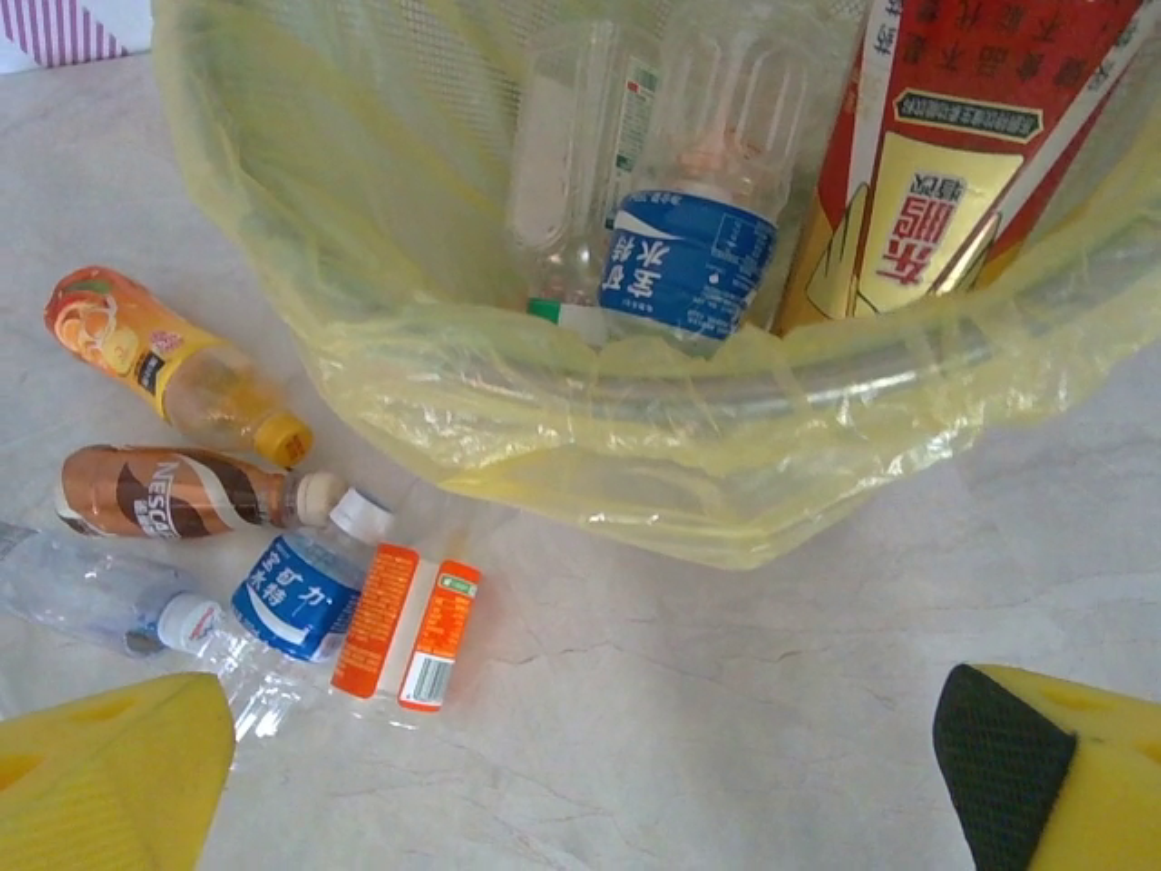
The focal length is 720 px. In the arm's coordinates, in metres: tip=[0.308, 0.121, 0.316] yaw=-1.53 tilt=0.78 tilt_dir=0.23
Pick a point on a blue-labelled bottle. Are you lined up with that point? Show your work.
Blue-labelled bottle: at (681, 264)
Spot straight below the gripper: (688, 672)
Offset right in the picture ≈ 0.014 m
Offset up in the picture ≈ 0.145 m
Picture right, in the arm's axes = (cos(yaw), sin(yaw)) = (cos(-1.53), sin(-1.53)) = (0.041, -0.999)
Picture up, in the arm's axes = (-sin(yaw), cos(yaw)) = (0.999, 0.041)
Move = offset right × picture right + offset up × picture up = 0.014 × (0.041, -0.999) + 0.145 × (0.999, 0.041) = (0.145, -0.008) m
Goal = tip + move = (0.308, 0.121) + (0.145, -0.008) = (0.453, 0.113) m
Length of the move = √(0.145² + (-0.008)²) = 0.145 m
Lined up (within 0.02 m)? 0.145 ≥ 0.02, so no
